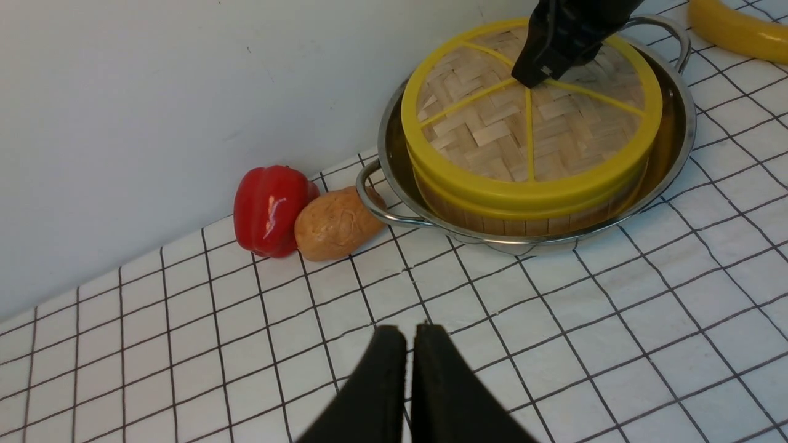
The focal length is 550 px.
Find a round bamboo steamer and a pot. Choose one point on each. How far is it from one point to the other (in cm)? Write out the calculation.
Round bamboo steamer: pixel (529, 155), depth ≈ 44.3 cm
Pot: pixel (674, 140), depth ≈ 45.9 cm
Difference across the image ≈ 12.3 cm
Depth difference = 45.9 - 44.3 = 1.6 cm
Distance = √(difference across the image² + depth difference²) = √(12.3² + 1.6²) = 12.4 cm
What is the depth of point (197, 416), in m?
0.471
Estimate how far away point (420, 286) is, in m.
0.496
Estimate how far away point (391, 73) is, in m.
0.560
